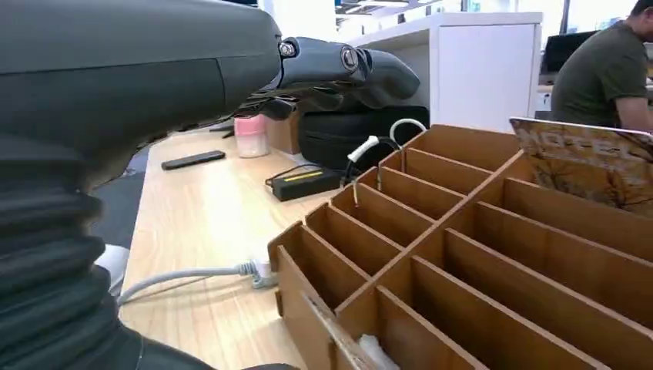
depth to pixel (x=274, y=278) - 320 mm
larger camera distance pixel (x=614, y=282) or pixel (x=329, y=237) - pixel (x=329, y=237)
farther one between pixel (x=393, y=344) and pixel (x=613, y=166) - pixel (x=393, y=344)
pixel (x=647, y=212) depth value - 138 mm
pixel (x=603, y=136) range from camera - 122 mm
